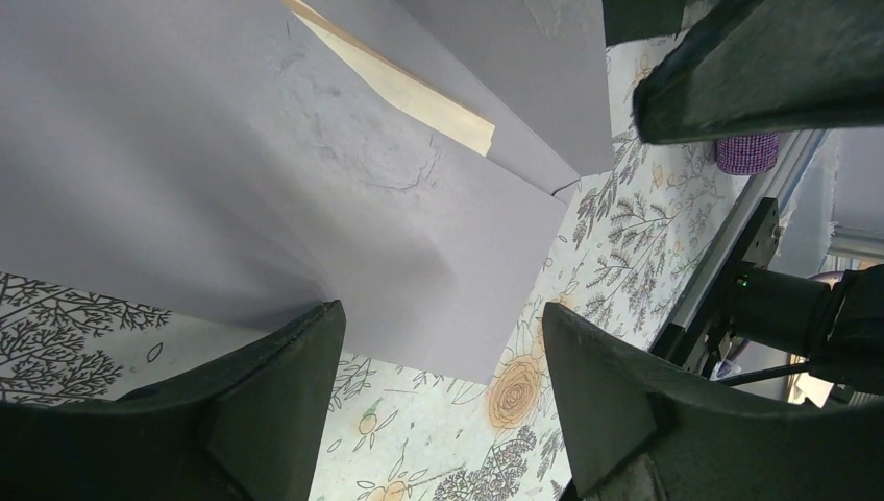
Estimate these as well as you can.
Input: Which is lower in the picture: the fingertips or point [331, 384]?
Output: point [331, 384]
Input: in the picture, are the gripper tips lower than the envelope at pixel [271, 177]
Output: yes
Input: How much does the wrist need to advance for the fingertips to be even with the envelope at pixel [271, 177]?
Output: 1.9 cm
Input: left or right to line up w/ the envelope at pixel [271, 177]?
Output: left
